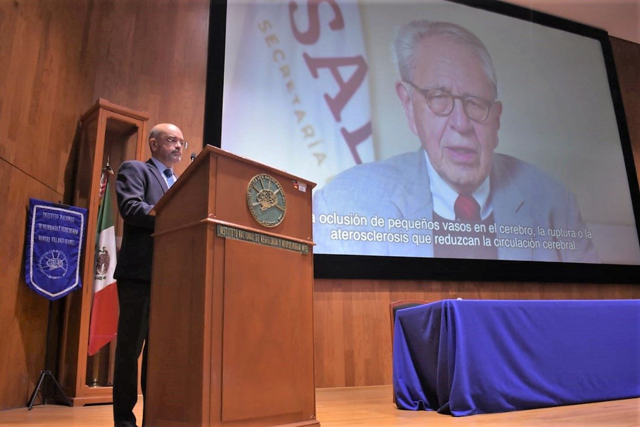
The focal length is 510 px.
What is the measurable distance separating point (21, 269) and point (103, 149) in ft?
3.17

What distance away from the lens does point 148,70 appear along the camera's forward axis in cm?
430

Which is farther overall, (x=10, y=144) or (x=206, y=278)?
(x=10, y=144)

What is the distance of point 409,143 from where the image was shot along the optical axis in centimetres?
480

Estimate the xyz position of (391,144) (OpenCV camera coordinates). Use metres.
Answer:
(0.67, -0.64, 4.73)

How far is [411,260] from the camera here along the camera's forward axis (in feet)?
14.7

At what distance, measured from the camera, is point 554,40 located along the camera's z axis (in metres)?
5.80

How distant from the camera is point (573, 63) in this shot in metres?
5.82

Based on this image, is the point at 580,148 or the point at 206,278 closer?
the point at 206,278

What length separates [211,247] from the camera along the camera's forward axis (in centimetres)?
148

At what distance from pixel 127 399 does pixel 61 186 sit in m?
2.33

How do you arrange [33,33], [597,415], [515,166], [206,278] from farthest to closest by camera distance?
1. [515,166]
2. [33,33]
3. [597,415]
4. [206,278]

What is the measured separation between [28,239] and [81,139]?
1.01 m

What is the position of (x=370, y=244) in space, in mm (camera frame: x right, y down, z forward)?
(434, 264, 4379)

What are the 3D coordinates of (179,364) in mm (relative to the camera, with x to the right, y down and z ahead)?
(-406, 436, 1478)

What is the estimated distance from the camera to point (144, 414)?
1.57 meters

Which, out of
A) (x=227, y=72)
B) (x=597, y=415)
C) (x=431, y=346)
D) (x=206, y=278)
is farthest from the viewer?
(x=227, y=72)

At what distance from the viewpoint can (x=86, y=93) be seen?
13.1ft

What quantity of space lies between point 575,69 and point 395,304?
4089 millimetres

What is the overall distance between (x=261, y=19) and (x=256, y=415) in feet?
12.8

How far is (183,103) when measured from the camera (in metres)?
4.31

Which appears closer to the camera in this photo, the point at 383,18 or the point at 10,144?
the point at 10,144

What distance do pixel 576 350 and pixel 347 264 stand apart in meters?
1.95
